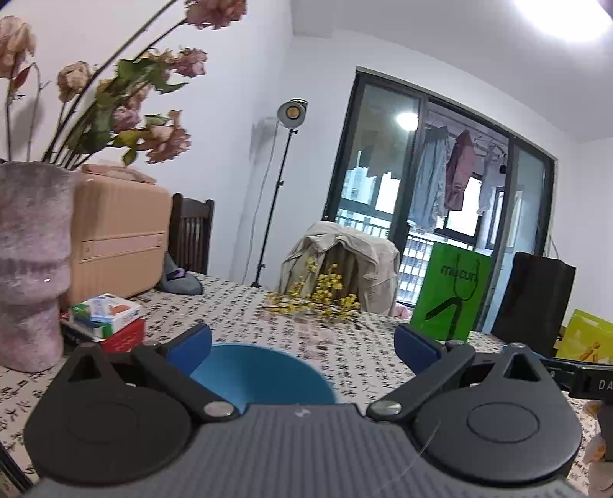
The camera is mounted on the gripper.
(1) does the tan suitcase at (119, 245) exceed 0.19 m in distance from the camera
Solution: yes
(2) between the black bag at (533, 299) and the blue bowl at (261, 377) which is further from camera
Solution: the black bag
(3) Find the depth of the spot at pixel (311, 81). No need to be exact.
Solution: 2.11 m
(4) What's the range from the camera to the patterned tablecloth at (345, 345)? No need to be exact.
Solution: 0.62 m
